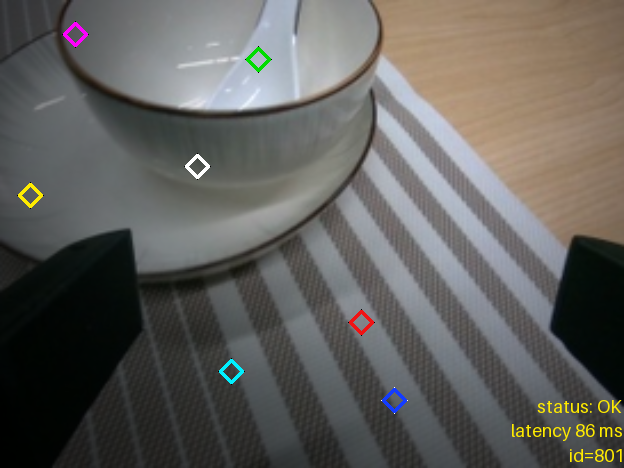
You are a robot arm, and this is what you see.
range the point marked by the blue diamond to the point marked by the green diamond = 146 mm
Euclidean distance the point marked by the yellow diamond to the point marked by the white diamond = 93 mm
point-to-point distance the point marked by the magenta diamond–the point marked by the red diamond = 151 mm
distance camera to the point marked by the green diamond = 180 mm
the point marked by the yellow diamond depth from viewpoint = 179 mm
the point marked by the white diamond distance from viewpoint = 139 mm
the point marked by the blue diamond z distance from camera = 148 mm
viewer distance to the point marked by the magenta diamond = 151 mm
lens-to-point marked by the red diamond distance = 165 mm
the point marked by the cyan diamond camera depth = 151 mm
